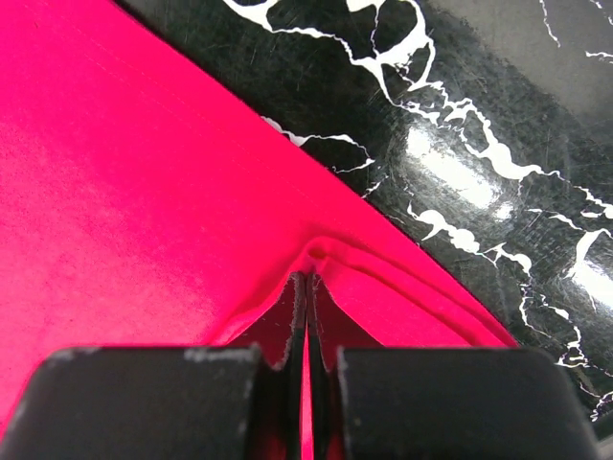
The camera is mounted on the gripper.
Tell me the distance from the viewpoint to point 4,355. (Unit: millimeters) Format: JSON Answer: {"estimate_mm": 220}
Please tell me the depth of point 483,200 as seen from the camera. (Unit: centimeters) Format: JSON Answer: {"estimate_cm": 14.5}
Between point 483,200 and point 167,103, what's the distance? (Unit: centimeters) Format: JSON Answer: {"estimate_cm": 12.7}
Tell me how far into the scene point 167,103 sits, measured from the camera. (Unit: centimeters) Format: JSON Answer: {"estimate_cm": 14.3}
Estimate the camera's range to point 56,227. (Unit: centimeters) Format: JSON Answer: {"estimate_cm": 17.5}
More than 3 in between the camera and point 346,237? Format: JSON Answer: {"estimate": true}
